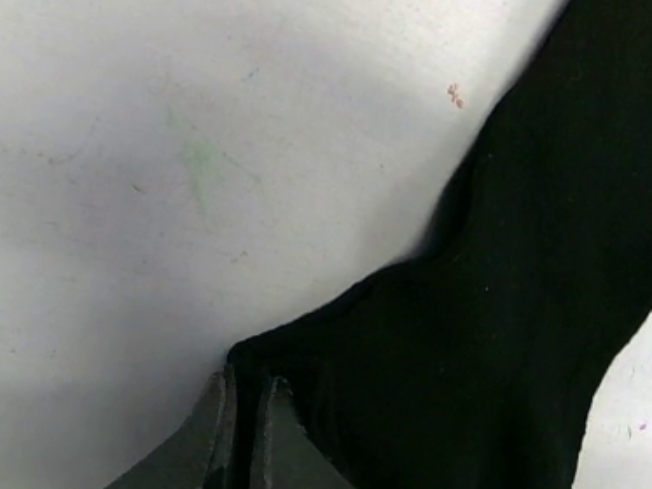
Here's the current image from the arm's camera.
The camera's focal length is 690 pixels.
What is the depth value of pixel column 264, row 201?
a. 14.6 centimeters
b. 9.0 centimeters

a

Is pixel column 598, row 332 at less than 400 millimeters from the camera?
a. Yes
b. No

a

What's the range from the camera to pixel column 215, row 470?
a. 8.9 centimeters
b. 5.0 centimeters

a

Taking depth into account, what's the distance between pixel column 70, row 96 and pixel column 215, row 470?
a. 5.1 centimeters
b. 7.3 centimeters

b

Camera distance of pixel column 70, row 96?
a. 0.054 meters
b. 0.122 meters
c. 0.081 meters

b

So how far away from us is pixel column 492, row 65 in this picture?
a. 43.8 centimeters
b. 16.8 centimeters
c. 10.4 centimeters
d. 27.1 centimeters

b

